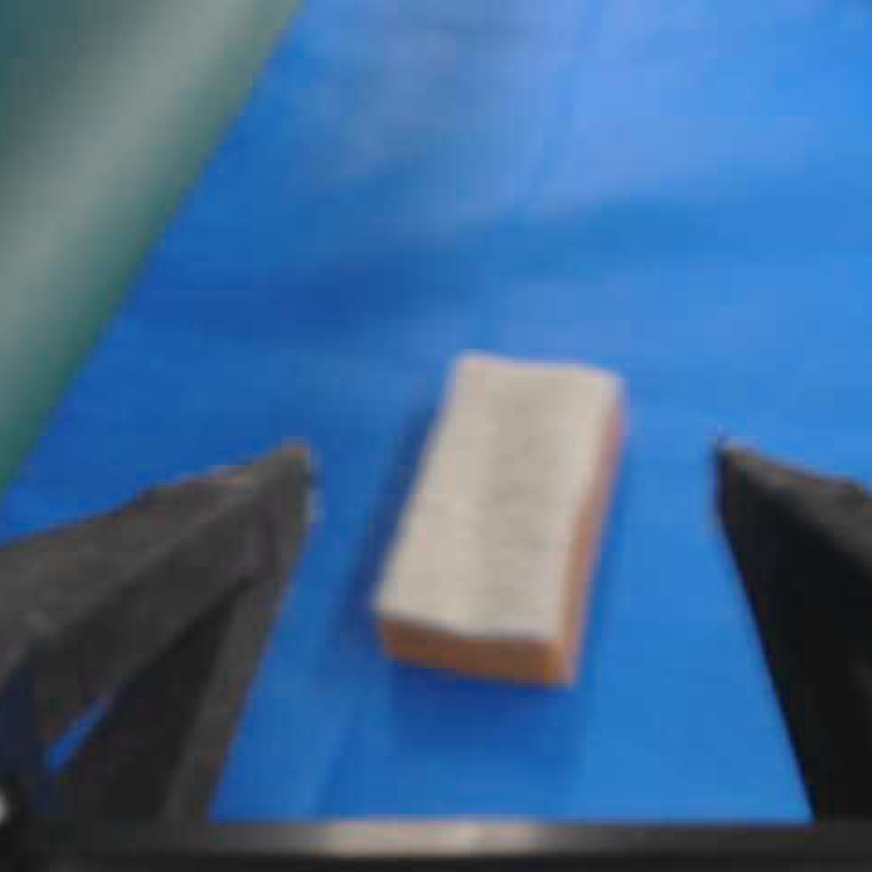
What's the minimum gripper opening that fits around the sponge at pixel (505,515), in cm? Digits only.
6.2

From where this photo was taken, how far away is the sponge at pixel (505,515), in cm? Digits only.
33.5

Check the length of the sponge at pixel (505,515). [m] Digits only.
0.101

